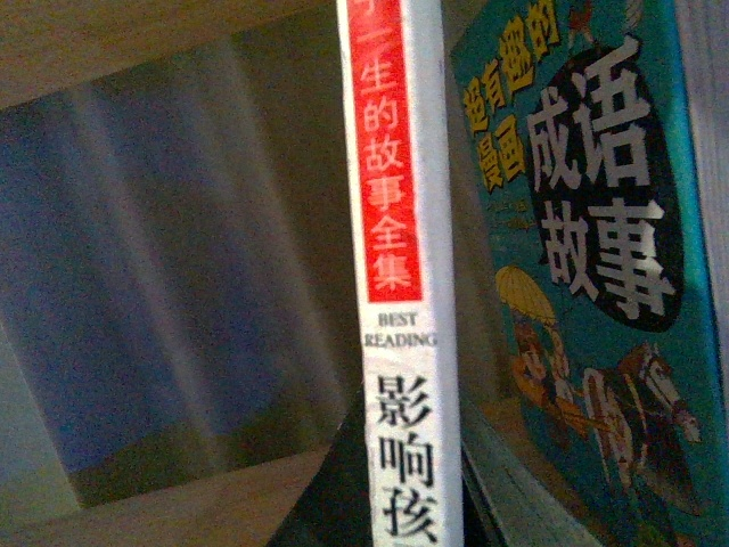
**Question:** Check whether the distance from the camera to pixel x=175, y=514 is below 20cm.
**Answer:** no

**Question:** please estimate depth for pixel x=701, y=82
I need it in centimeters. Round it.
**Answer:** 11cm

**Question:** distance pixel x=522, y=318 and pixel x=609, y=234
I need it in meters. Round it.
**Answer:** 0.11m

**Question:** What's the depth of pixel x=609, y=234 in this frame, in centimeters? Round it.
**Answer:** 15cm

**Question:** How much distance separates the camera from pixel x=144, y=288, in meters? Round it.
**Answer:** 0.46m

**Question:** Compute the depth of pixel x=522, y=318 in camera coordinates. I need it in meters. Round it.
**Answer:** 0.25m

